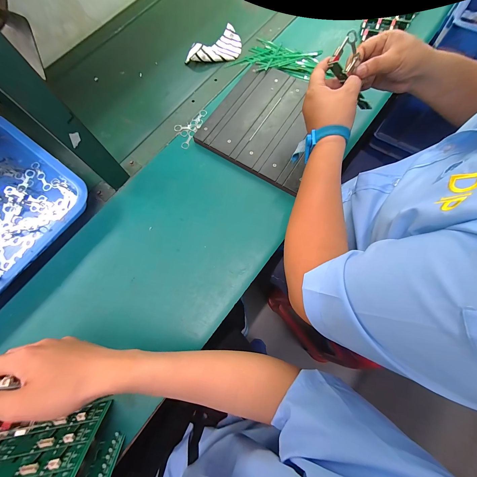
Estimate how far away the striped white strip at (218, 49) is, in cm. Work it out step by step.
Endpoints: (186, 64), (237, 33)
Real size ≈ 14.6 cm
Size in the image = √((237 - 186)² + (64 - 33)²) = 60 px
Focal length ≈ 210 px
Distance from the camera = focal length × real size / size in the image = 210 × 14.6 / 60 = 51.1 cm
